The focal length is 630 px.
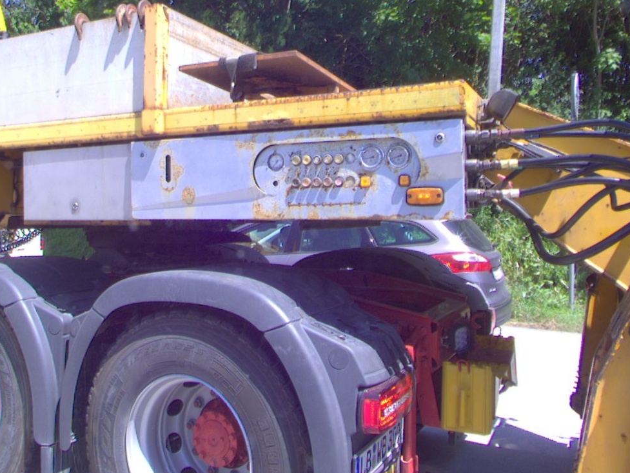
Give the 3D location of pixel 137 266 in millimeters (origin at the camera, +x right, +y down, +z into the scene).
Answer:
(-984, 161, 3406)

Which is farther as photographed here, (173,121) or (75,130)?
(75,130)

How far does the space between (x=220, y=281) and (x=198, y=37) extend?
1898 mm

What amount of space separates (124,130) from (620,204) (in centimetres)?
176

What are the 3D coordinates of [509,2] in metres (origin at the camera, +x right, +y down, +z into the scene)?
(0.67, -0.79, 2.31)

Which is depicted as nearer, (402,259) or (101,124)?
(101,124)

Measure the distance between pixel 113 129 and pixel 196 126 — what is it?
0.37 meters

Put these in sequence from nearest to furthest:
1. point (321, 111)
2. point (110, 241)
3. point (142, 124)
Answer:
point (321, 111) < point (142, 124) < point (110, 241)

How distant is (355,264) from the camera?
398 centimetres

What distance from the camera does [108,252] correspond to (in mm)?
3145

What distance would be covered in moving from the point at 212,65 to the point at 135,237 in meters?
0.90

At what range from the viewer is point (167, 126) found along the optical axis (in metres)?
2.29

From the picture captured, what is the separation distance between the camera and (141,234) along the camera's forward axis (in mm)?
2936

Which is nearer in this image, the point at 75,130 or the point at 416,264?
the point at 75,130

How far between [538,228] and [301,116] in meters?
0.84

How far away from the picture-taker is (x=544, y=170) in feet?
6.77

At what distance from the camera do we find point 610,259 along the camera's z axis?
235 cm

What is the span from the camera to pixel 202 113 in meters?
2.23

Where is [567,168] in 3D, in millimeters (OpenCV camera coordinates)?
(836, -227, 2278)

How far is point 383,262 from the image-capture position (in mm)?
3930

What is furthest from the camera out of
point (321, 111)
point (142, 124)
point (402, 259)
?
point (402, 259)

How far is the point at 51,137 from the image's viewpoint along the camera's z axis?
2.55 metres

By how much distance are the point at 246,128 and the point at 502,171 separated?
0.89 metres
